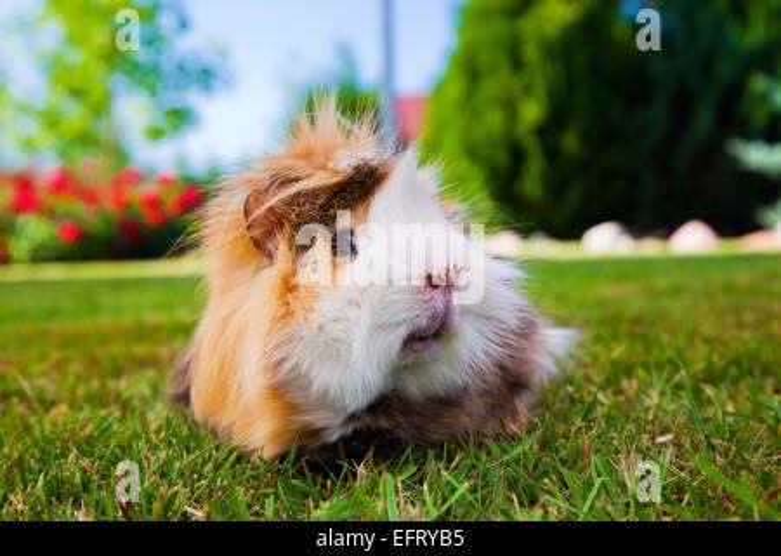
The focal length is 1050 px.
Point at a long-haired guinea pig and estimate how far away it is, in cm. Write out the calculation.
Pixel: (354, 304)
Opposite edges: (202, 235), (535, 388)
Apparent size = √((535 − 202)² + (388 − 235)²) = 366 px
Real size ≈ 17.0 cm
Distance from the camera = focal length × real size / apparent size = 1050 × 17.0 / 366 = 48.8 cm
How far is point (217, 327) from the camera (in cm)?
51.4
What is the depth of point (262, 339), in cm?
47.3
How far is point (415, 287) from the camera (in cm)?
45.0
